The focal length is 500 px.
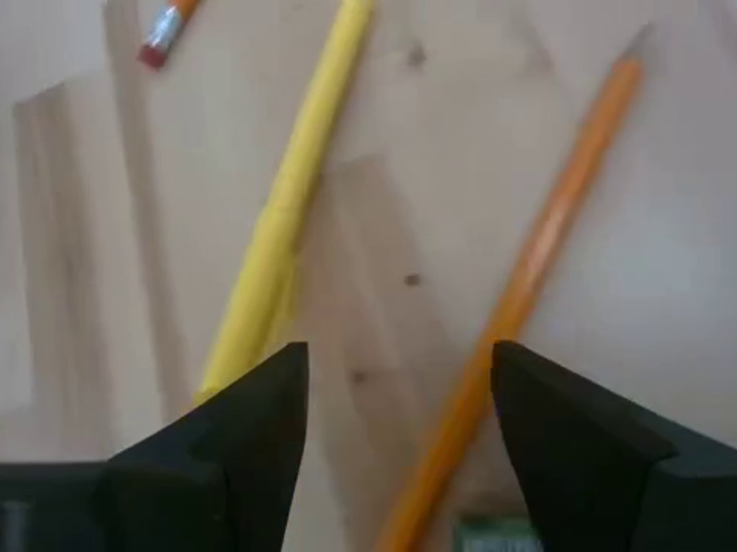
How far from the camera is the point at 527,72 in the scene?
5.40 inches

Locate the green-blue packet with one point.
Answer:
(490, 535)

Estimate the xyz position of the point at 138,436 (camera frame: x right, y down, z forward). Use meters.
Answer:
(-0.069, 0.048, 0.145)

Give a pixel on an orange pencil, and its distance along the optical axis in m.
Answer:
[538, 284], 0.124 m

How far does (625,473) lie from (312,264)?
9.7 cm

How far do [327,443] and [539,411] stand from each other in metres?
0.06

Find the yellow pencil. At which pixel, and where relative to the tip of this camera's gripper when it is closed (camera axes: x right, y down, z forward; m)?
(284, 216), offset (-0.032, -0.036, 0.029)

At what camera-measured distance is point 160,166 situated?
16.4 centimetres

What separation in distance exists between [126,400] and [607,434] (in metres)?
0.14

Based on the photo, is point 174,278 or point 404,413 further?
point 174,278

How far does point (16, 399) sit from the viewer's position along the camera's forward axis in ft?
0.53

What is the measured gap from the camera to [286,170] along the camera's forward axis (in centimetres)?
14.2

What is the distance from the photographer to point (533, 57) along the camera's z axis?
0.14m

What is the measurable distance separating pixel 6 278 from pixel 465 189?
0.16 m

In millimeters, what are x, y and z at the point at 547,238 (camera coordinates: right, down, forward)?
(45, -10, 126)

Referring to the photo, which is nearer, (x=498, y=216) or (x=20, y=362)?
(x=498, y=216)

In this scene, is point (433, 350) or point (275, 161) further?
point (275, 161)

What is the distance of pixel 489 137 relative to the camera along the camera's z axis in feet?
0.45

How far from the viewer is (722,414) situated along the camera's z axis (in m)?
0.11

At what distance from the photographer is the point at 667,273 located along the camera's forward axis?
11.8cm
